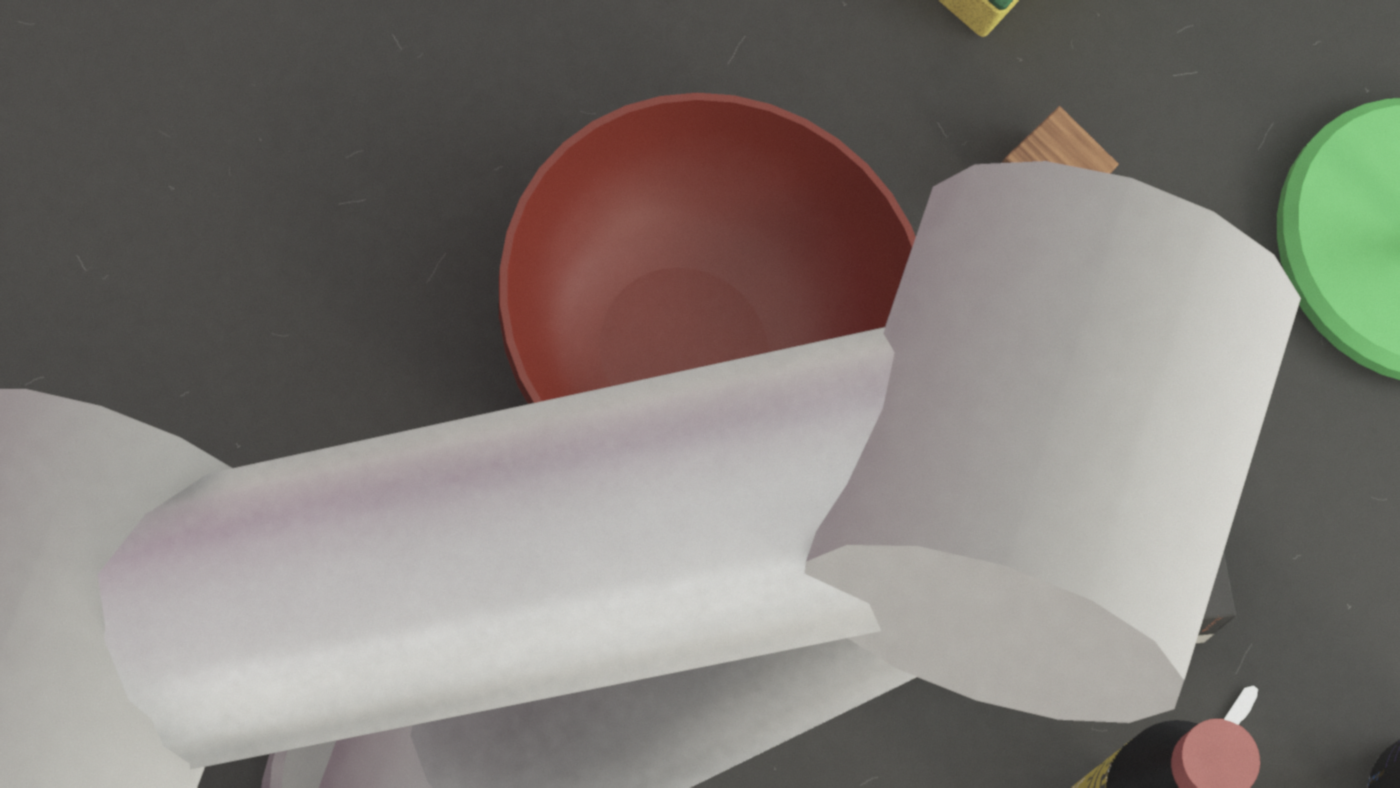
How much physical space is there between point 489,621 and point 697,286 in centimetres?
62.6

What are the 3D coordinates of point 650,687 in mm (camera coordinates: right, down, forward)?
(-16, 93, 1537)

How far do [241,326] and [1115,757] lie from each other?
383mm

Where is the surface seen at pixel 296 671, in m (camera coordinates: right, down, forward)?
(-0.113, 0.078, 1.363)

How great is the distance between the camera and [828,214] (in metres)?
1.953

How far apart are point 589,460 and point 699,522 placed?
0.037 metres

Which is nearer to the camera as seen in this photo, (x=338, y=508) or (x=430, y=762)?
(x=338, y=508)

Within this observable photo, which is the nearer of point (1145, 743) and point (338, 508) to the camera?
point (338, 508)

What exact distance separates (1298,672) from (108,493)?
2.369 feet

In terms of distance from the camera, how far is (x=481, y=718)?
5.470 ft

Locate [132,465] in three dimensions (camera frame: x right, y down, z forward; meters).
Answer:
(-0.162, 0.020, 1.389)

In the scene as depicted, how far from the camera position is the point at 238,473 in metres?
1.392

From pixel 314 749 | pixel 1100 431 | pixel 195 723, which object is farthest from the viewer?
pixel 314 749

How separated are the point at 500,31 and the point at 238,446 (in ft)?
0.693

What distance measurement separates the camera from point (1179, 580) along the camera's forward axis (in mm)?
1300

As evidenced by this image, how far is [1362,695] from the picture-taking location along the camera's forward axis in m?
1.975

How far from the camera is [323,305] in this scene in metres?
1.928

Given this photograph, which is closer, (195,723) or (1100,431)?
(1100,431)

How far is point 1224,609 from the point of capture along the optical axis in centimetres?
192.8

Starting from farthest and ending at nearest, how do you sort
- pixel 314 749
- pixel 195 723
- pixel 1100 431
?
pixel 314 749
pixel 195 723
pixel 1100 431

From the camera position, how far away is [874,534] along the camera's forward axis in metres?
1.294

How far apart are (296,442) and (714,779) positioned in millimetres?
211

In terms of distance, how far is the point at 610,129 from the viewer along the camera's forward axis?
6.290 ft
